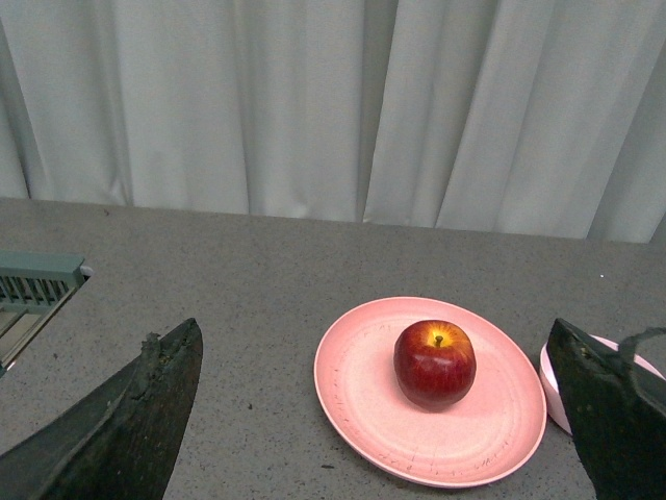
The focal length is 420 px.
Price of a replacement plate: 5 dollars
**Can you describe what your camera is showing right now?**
A red apple sits on a pink plate on a speckled grey surface, with a pale curtain behind it and dark gripper fingers at the lower edges.

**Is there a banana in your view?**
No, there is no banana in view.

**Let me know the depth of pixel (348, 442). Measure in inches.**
13.5in

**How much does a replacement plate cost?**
A replacement plate costs 5 dollars.

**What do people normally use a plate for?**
A plate is normally used for holding or serving food.

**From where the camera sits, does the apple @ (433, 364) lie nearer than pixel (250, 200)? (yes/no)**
Yes

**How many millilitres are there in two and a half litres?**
2,500 millilitres

